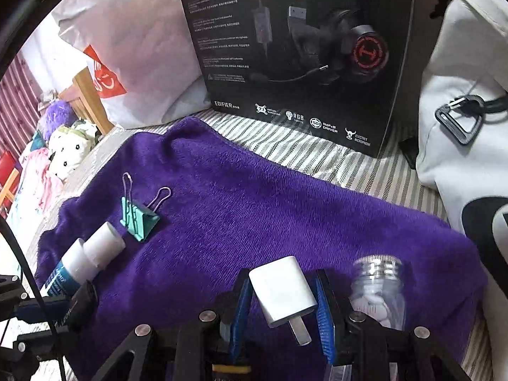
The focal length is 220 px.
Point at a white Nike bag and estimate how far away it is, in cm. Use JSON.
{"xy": [133, 69], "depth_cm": 15.1}
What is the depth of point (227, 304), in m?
0.086
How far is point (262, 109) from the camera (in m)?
0.209
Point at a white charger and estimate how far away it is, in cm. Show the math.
Position in the image: (282, 291)
Opposite edges: (263, 313), (312, 293)
Size in pixels = √((312 − 263)² + (313 − 293)²) = 53 px
Physical size ≈ 2.5 cm
Distance = focal length × physical size / size in pixels = 220 × 2.5 / 53 = 10.4 cm
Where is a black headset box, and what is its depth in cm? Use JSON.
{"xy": [308, 56], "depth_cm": 13.4}
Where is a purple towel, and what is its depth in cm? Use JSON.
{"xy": [238, 210], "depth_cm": 15.8}
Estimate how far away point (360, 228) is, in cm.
12.3
